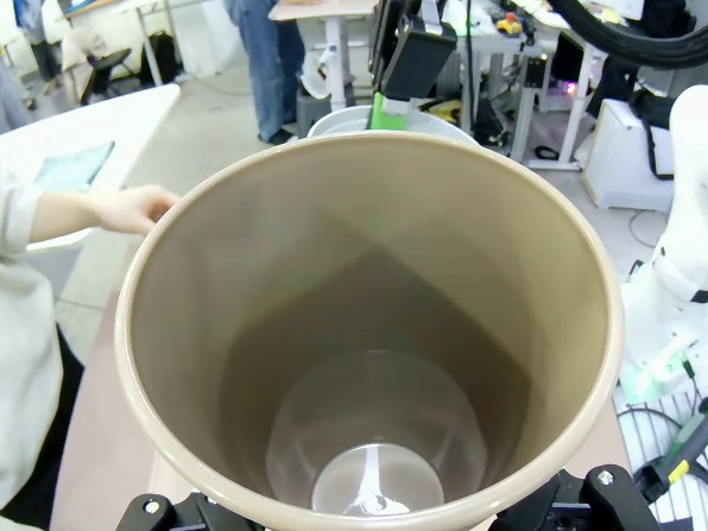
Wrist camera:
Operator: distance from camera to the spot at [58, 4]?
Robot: Around 272.8 cm
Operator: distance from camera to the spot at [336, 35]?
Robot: Around 157.5 cm
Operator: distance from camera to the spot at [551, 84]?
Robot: Around 254.2 cm
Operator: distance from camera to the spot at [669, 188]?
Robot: Around 177.7 cm
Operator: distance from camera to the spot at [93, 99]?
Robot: Around 282.7 cm
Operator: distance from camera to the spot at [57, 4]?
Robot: Around 279.1 cm
